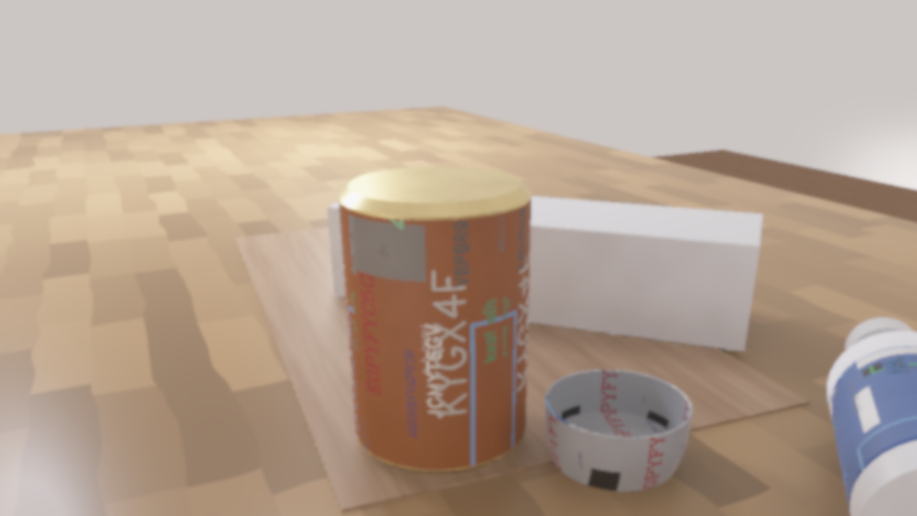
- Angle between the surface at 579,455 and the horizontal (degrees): 84°
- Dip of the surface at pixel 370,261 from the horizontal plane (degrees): 90°
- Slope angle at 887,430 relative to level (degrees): 42°
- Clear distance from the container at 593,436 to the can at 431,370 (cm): 0.9 cm
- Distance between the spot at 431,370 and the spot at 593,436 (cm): 6.5 cm
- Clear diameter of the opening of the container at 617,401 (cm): 5.6 cm
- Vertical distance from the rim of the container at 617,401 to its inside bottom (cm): 1.9 cm
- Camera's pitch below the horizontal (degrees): 17°
